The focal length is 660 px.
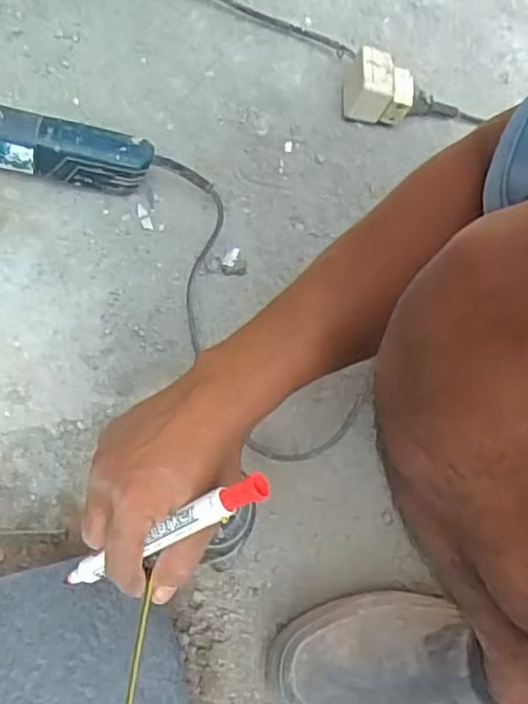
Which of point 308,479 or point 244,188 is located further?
point 244,188

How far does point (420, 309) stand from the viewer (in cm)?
23.2

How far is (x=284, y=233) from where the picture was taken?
0.751m

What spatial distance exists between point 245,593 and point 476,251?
0.427 metres

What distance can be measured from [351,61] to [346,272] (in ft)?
1.814

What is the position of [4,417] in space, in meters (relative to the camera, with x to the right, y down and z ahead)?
(-0.239, 0.060, 0.582)

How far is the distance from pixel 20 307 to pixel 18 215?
0.377 feet

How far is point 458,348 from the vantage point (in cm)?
21.7

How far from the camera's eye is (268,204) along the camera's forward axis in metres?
0.768

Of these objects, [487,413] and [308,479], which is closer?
[487,413]

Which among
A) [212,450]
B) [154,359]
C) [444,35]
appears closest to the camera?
[212,450]

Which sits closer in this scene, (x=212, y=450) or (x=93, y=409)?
(x=212, y=450)

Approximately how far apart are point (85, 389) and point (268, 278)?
0.238 m

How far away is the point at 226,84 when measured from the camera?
2.687 ft

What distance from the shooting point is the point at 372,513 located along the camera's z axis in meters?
0.614

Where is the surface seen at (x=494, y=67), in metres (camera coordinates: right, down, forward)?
(0.299, -0.373, 0.903)

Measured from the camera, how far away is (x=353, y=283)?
0.389 meters

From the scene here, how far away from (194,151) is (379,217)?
0.424 metres

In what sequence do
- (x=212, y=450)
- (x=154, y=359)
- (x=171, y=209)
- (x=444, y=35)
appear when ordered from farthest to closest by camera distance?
(x=444, y=35) > (x=171, y=209) > (x=154, y=359) > (x=212, y=450)

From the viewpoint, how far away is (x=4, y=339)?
2.014 ft

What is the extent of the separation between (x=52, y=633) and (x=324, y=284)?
12.02 inches

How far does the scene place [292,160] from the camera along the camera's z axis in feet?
2.609

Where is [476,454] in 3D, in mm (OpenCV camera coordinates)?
(70, 35, 227)
